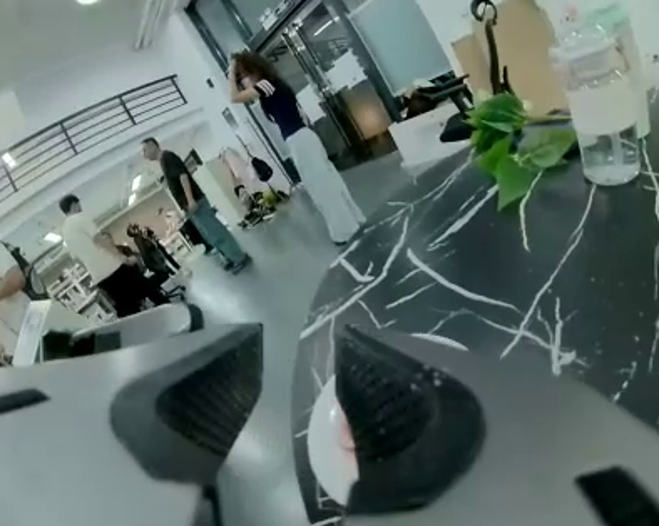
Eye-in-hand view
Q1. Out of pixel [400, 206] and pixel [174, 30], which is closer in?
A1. Pixel [400, 206]

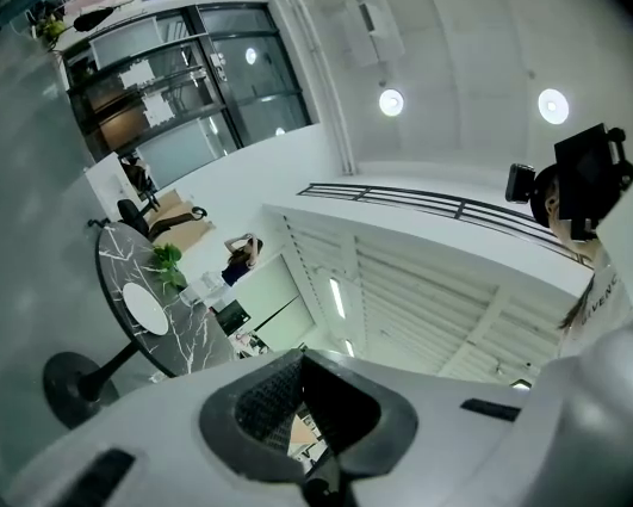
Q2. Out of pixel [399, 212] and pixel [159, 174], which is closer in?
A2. Pixel [399, 212]

